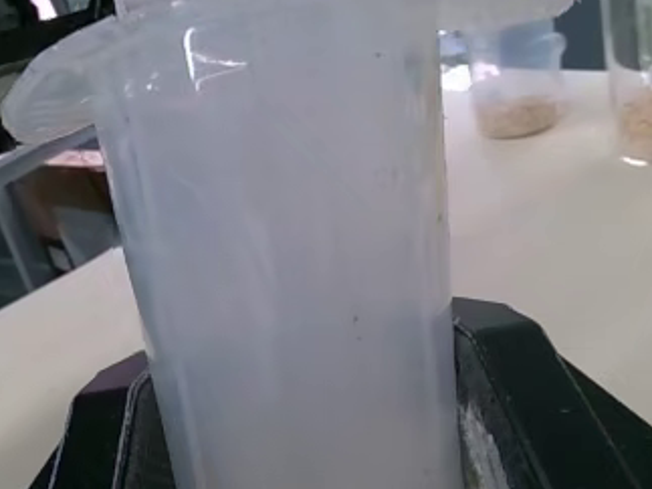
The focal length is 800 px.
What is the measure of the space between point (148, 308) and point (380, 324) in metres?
0.024

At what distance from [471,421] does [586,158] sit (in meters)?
0.569

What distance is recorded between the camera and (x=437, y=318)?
8.1 centimetres

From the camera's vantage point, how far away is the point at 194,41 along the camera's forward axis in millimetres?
71

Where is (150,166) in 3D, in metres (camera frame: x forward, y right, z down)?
(0.076, -0.017, -0.007)

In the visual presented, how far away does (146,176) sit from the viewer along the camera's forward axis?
7.6cm

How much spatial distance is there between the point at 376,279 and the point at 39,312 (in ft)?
1.888

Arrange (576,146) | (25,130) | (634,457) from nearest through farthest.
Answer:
1. (634,457)
2. (25,130)
3. (576,146)

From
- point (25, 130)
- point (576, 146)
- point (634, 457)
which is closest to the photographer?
point (634, 457)

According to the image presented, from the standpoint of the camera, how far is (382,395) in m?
0.078

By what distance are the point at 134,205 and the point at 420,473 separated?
0.130ft

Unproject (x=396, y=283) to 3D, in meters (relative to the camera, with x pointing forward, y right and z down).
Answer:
(0.077, 0.007, 0.004)

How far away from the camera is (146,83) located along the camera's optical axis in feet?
0.241

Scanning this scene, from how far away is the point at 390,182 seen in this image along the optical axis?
0.250 feet

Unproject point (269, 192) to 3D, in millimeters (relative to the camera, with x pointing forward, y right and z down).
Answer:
(73, -5, -5)

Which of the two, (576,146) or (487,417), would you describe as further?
(576,146)

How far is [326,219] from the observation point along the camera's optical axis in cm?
7.4

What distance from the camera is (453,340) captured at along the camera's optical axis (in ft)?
0.277

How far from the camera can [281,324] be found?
7.5 cm

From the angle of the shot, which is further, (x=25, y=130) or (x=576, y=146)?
(x=576, y=146)

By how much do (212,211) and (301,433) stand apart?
0.076 ft
